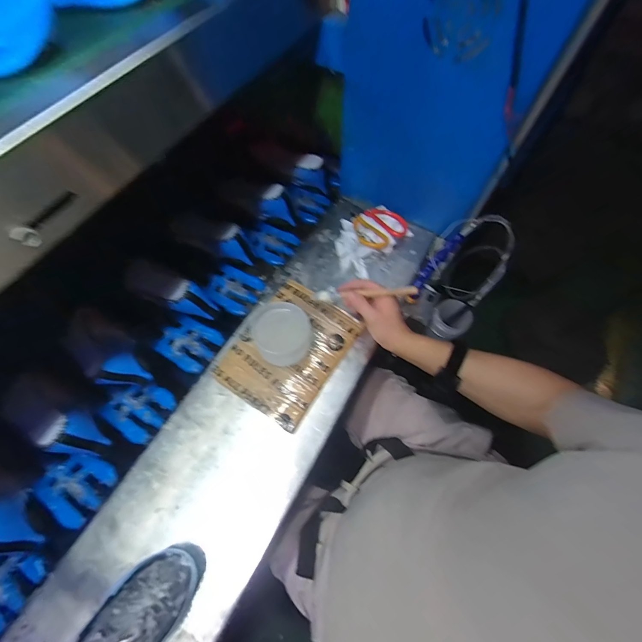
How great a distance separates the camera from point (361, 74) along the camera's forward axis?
0.53 m

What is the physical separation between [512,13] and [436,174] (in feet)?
0.84

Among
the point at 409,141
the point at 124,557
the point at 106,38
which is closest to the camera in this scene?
the point at 106,38

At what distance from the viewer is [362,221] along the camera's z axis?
27.18 inches

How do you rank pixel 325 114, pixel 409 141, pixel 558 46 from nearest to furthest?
pixel 558 46
pixel 409 141
pixel 325 114

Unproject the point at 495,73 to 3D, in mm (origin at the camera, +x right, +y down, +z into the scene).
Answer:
(232, -329, 411)

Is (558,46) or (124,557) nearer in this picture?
(558,46)

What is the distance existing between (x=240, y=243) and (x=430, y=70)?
0.43m

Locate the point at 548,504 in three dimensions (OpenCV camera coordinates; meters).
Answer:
(0.188, 0.152, 0.256)

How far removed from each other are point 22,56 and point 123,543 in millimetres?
571

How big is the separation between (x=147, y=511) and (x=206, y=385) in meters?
0.20

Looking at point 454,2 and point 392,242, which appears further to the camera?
point 392,242

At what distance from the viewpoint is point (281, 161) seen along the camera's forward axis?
0.76 metres

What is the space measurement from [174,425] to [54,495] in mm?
223

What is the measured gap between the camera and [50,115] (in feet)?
0.78

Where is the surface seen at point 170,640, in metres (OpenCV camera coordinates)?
(-0.194, 0.412, 0.399)

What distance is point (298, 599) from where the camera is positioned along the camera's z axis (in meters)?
0.55

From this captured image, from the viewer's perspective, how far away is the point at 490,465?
15.07 inches

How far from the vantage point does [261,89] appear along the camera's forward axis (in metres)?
0.64

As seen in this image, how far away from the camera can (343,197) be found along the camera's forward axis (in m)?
0.74

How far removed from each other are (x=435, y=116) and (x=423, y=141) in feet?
0.15

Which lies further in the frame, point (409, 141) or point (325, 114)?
point (325, 114)

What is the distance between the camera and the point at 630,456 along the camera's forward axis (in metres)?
0.23
